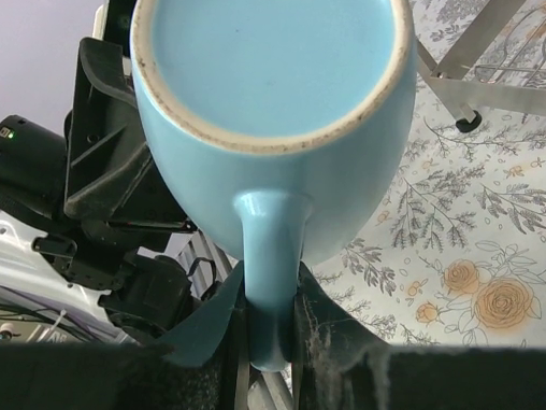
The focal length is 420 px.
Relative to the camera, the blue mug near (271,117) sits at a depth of 0.08 m.
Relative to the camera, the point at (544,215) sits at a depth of 0.30 m.
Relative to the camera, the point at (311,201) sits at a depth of 0.09 m.
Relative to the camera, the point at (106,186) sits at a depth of 0.18 m.
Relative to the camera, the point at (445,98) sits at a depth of 0.39 m.
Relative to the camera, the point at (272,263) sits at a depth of 0.10 m.
